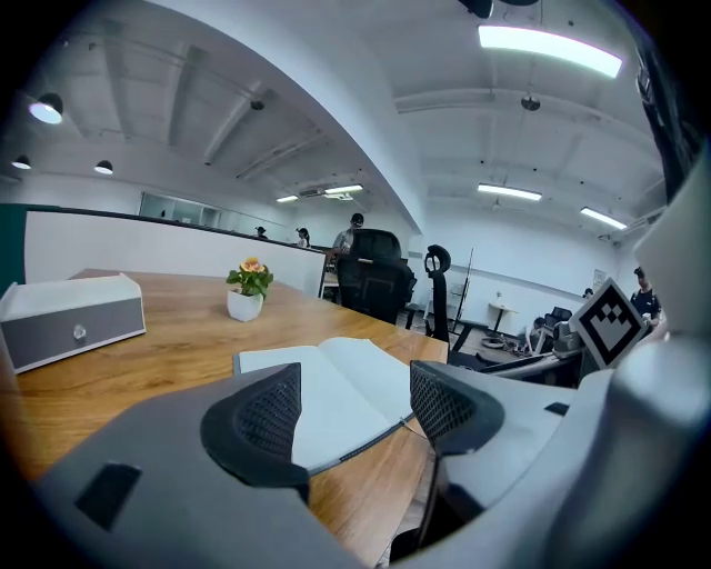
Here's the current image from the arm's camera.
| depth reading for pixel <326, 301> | 29.7 inches |
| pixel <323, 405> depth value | 7.2 inches |
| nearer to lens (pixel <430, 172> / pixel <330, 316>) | pixel <330, 316> |
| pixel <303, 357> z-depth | 11.0 inches |
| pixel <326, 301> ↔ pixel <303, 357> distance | 18.9 inches |
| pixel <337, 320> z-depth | 21.1 inches |
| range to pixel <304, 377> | 8.9 inches |
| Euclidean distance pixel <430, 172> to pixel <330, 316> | 166.5 inches |
